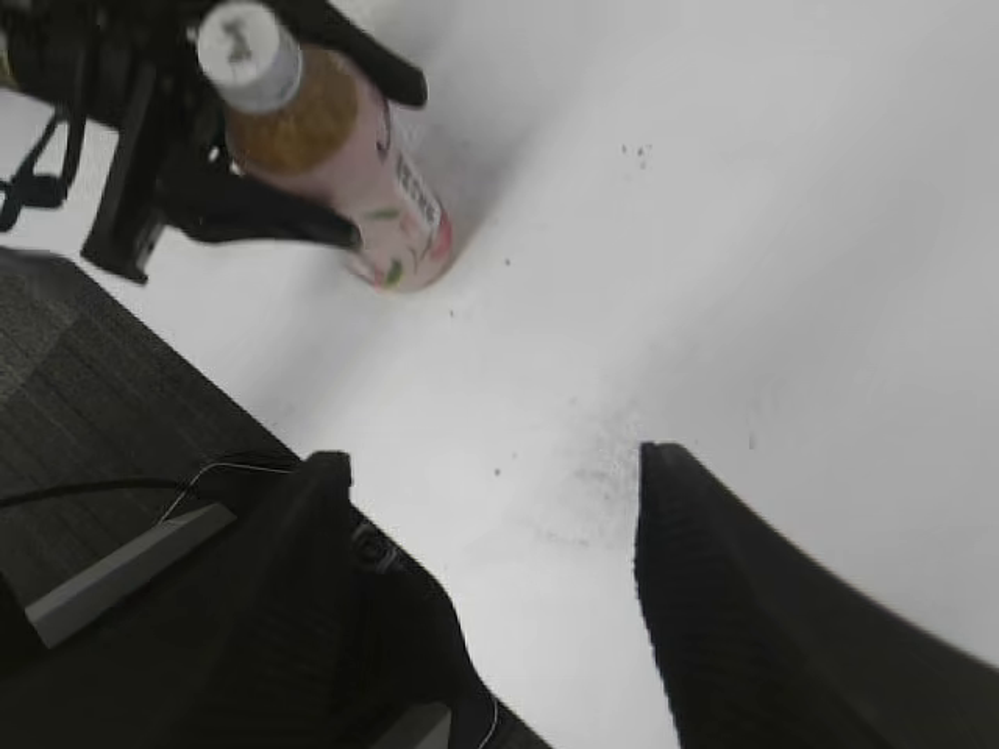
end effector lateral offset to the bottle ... Left: 61 mm
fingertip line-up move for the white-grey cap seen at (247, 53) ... Left: 75 mm, up: 56 mm
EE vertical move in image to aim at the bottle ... Up
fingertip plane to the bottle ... 173 mm
